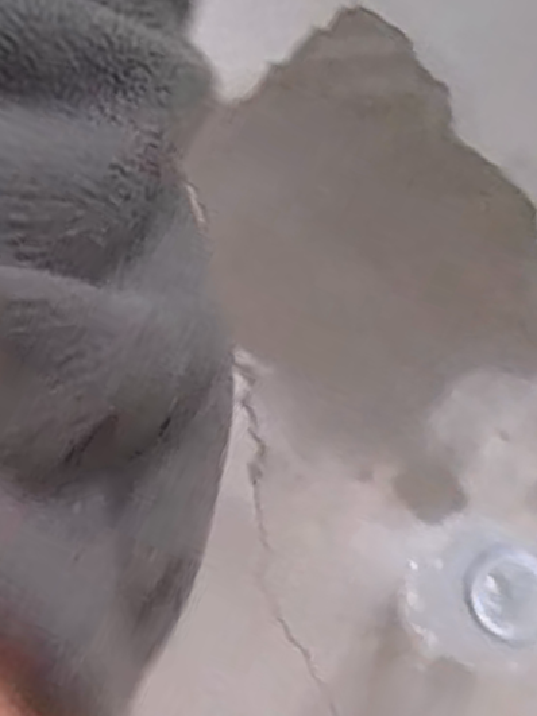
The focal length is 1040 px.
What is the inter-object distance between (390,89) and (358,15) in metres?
0.061

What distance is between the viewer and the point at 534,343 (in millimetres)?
704

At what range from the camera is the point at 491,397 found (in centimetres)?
69.6

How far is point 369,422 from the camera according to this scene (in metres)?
0.700

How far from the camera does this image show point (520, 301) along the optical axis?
711mm

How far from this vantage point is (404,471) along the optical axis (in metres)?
0.693

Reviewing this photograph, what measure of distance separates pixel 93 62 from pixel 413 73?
0.620 meters

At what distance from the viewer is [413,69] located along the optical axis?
75.9 centimetres

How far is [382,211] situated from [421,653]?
0.296 meters

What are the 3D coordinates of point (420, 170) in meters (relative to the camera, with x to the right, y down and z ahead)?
(0.109, -0.134, 0.735)

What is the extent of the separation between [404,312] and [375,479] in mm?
115

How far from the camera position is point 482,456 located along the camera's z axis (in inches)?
27.21

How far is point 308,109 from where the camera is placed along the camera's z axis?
2.428 ft

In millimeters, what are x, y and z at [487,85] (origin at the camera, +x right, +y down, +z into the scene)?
(177, -220, 827)

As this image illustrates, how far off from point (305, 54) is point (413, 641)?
16.48 inches

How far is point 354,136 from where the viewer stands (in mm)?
739

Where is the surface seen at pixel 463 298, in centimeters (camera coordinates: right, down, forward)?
(13.4, -4.1, 70.9)

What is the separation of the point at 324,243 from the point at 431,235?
75mm
